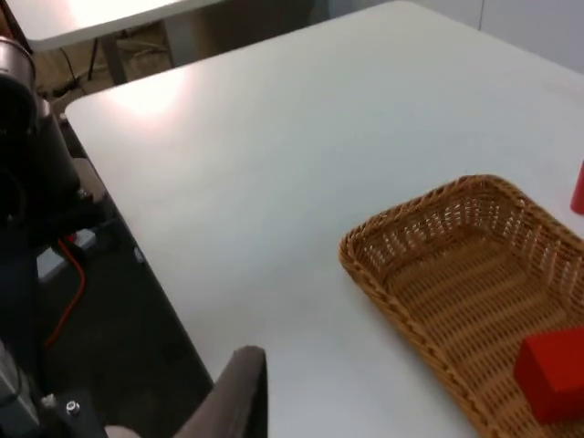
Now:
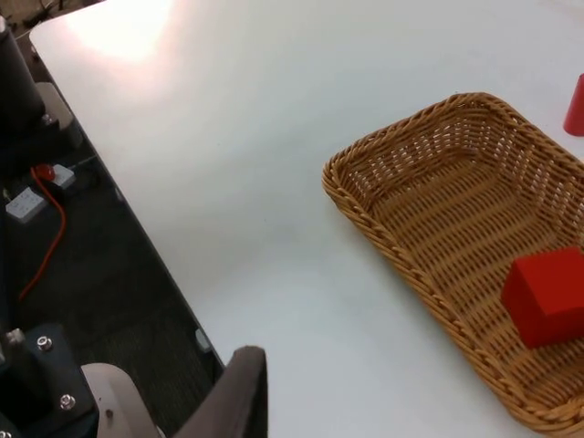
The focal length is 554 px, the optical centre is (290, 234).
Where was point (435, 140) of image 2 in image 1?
[446, 217]
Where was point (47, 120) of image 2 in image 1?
[82, 194]
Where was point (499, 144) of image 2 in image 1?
[508, 223]
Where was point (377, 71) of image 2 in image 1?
[390, 150]
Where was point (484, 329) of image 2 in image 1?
[497, 405]
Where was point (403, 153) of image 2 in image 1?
[416, 230]
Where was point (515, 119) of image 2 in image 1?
[522, 201]
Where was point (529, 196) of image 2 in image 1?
[538, 274]
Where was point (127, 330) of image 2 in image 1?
[139, 393]
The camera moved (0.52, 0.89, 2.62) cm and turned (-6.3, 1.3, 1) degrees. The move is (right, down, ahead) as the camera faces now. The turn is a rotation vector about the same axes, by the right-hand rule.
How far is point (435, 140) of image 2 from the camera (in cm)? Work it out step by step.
Match in image 1: (446, 217)
Lens distortion: small
With the camera's turn undone = (446, 217) rotated by (6.3, -1.3, -1) degrees = (433, 153)
Disparity in y = 153 - 140 = 13 px
Pixels from centre = 153 - 234 = -81 px
Depth = (focal length · move down - pixels from centre · move ahead) / disparity = (554 · 0.89 - (-81) · 2.62) / 13 = (493.06 - (-212.22)) / 13 = 705.28 / 13 = 54.3 cm
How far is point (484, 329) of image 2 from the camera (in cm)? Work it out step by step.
Match in image 1: (497, 405)
Lens distortion: small
With the camera's turn undone = (497, 405) rotated by (6.3, -1.3, -1) degrees = (480, 336)
Disparity in y = 336 - 329 = 7 px, too small to triangulate
Depth ≈ 42.4 cm
